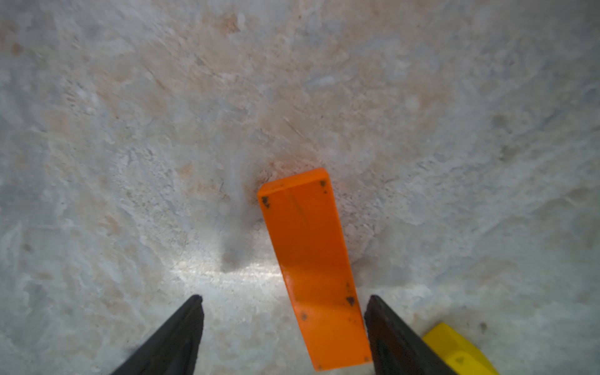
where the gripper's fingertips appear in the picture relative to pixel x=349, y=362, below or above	above
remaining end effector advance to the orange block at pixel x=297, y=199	1.0 cm
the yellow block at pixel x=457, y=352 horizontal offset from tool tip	7.7 cm right
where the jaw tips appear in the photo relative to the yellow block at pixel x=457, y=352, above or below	above
